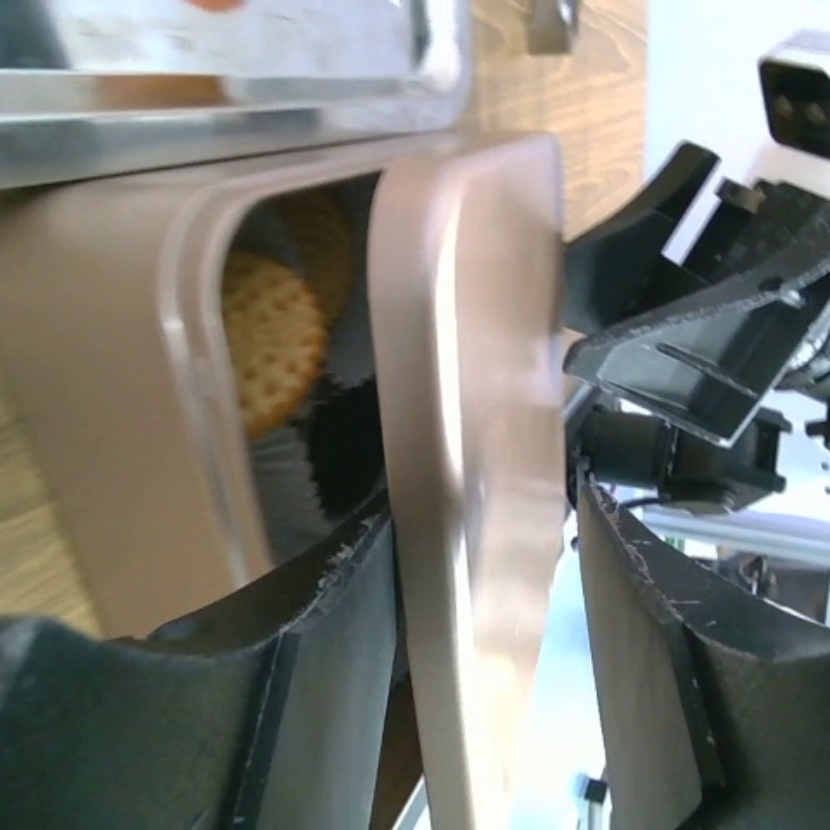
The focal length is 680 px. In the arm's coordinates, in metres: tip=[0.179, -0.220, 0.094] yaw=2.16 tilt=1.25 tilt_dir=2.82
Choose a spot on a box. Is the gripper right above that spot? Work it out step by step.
Box: pixel (95, 398)
Going straight down, the gripper lands at: (483, 499)
Gap right in the image ≈ -0.036 m
Gap up in the image ≈ 0.025 m
Image right, in the arm's axes = (cos(yaw), sin(yaw)) = (cos(2.16), sin(2.16)) = (-0.556, 0.831)
Image up, in the arm's axes = (-sin(yaw), cos(yaw)) = (-0.831, -0.556)
Move = gap right × image right + gap up × image up = -0.036 × (-0.556, 0.831) + 0.025 × (-0.831, -0.556) = (-0.001, -0.044) m
Target = tip + move = (0.179, -0.220) + (-0.001, -0.044) = (0.178, -0.264) m
Distance to move = √((-0.001)² + (-0.044)²) = 0.044 m
Lined up (within 0.02 m)? 0.044 ≥ 0.02, so no
